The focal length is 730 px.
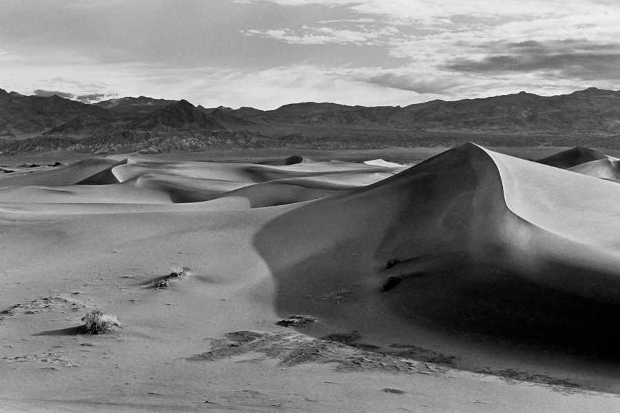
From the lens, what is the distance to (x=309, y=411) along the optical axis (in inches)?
351

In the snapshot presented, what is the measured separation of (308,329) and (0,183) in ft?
201

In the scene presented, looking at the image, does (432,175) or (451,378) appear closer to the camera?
(451,378)

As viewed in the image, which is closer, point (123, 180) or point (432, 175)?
point (432, 175)

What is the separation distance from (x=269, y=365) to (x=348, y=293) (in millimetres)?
5342

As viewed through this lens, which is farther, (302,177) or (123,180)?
(123,180)

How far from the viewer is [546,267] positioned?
1469 centimetres

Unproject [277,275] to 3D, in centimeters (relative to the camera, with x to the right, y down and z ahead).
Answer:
(-81, 175, 1841)

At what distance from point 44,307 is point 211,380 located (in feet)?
19.4

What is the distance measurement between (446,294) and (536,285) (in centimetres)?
183

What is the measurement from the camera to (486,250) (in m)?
16.1

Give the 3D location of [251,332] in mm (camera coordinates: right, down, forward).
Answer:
(-1103, 2354, 13609)

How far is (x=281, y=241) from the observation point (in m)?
21.4

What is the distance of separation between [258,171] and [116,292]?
4582 cm

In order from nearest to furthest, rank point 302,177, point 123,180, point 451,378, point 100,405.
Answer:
point 100,405, point 451,378, point 302,177, point 123,180

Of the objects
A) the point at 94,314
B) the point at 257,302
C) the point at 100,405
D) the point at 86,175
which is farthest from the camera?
the point at 86,175

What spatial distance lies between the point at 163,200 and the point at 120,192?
4387 millimetres

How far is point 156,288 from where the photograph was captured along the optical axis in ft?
55.2

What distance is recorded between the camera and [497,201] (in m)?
18.5

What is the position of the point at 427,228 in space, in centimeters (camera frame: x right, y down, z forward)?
(310, 59, 1917)

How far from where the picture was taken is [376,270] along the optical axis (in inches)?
704

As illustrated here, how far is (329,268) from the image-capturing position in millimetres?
18594

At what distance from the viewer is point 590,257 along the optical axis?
1483 cm
